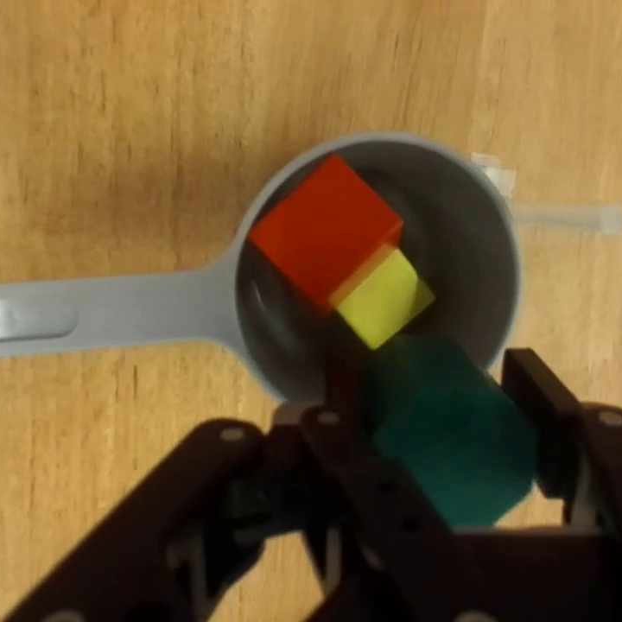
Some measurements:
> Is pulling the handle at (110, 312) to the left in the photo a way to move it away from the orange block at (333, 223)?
Yes.
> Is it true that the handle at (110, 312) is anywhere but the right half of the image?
Yes.
